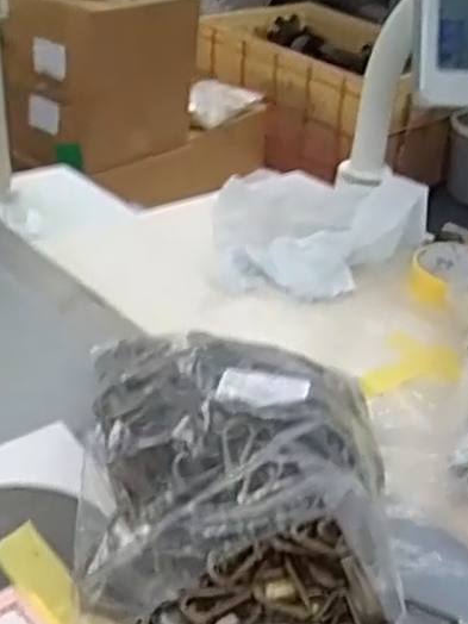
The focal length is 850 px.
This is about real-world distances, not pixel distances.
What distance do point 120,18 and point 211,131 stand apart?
0.462m

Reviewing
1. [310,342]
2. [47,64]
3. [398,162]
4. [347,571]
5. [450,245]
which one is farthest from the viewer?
[398,162]

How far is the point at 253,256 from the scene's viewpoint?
2.420 ft

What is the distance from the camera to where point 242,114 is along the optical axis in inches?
92.86

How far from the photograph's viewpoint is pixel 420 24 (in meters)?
0.531

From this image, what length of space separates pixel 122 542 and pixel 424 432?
0.231m

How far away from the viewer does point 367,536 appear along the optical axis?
1.370 ft

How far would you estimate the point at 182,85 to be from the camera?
2133mm

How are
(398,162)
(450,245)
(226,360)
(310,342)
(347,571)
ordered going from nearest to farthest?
(347,571) → (226,360) → (310,342) → (450,245) → (398,162)

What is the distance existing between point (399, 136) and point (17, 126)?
49.55 inches

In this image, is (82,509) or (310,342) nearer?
(82,509)

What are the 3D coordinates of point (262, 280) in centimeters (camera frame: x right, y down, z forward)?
(2.5, -2.7, 72.6)

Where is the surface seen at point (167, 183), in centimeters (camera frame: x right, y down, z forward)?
(-17.4, -33.6, 224.4)

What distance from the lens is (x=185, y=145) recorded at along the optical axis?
223.8 cm

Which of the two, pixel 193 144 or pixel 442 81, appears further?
pixel 193 144

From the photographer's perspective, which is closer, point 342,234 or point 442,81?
point 442,81

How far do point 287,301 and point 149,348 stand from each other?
19.7 cm

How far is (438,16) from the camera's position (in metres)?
0.529

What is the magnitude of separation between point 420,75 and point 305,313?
0.793ft

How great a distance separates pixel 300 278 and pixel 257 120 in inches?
68.34

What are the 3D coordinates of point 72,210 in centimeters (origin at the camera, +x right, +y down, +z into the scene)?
(-20.4, -12.9, 108.6)

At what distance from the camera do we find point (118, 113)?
2048 millimetres

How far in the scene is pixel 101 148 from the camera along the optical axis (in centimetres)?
205.3
